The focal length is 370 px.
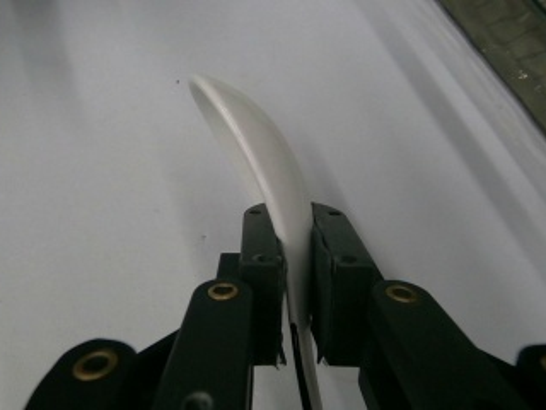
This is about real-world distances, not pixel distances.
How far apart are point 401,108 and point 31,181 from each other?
15.4cm

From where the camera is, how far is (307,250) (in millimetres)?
92

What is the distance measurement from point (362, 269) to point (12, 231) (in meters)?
0.14

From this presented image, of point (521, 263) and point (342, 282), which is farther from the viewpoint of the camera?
point (521, 263)

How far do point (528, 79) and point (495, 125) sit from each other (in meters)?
0.02

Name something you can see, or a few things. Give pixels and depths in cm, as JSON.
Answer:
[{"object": "spoon", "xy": [260, 171], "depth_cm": 9.6}]

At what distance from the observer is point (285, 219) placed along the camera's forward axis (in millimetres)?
92

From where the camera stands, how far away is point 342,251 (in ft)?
0.26

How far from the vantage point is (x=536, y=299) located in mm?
124

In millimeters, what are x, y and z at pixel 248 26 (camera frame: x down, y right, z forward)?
(-81, -11, 168)

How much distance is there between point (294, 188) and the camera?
9.6 cm

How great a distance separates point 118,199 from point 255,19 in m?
0.10

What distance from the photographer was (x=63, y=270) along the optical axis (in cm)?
13.5

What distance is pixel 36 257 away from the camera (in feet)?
0.45

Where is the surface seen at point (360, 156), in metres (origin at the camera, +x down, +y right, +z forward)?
(-0.019, 0.033, 0.143)

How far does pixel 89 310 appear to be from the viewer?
12.9 cm

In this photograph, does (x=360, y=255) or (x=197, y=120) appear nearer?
(x=360, y=255)

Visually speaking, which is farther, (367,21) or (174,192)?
(367,21)
